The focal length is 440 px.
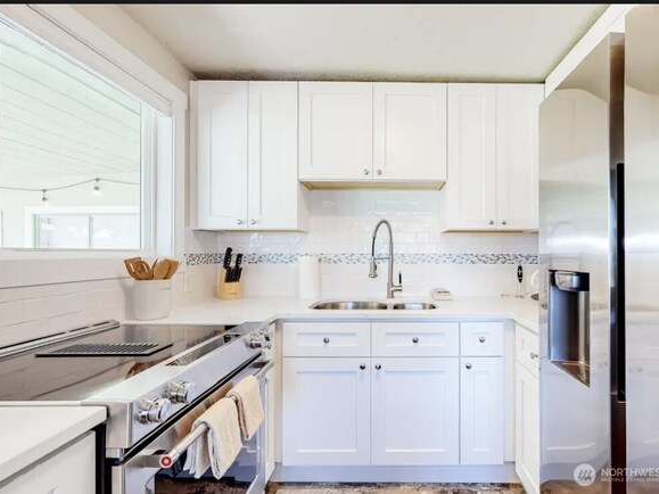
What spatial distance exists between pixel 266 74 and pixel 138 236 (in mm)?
1132

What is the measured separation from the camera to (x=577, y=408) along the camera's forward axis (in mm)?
1349

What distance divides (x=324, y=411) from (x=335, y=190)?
1336 mm

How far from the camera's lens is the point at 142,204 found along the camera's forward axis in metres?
2.27

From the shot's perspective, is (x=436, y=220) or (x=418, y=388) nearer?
(x=418, y=388)

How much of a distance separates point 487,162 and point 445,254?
0.63 m

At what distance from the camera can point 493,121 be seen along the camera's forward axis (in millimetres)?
2498

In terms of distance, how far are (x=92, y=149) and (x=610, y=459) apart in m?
2.14

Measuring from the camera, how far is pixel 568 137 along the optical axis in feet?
4.59

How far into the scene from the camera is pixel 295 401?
216cm

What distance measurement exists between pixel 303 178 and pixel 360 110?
491 millimetres

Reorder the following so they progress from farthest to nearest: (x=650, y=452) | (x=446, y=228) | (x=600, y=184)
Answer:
(x=446, y=228)
(x=600, y=184)
(x=650, y=452)

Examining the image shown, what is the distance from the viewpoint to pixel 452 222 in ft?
8.24

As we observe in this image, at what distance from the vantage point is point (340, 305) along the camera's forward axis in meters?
2.69

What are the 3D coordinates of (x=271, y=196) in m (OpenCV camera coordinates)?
(-0.33, -0.28, 2.49)

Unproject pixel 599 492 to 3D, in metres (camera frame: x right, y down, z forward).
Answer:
(0.74, 0.67, 1.22)

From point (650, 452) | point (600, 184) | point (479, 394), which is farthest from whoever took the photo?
point (479, 394)

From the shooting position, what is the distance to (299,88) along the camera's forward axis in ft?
8.12

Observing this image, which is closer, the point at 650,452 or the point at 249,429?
the point at 650,452

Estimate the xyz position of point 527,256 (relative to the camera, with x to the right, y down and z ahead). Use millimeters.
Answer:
(1237, 60, 2795)

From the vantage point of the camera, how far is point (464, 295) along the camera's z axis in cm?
281

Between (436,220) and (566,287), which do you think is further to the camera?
(436,220)

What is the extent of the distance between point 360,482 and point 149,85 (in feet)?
7.21
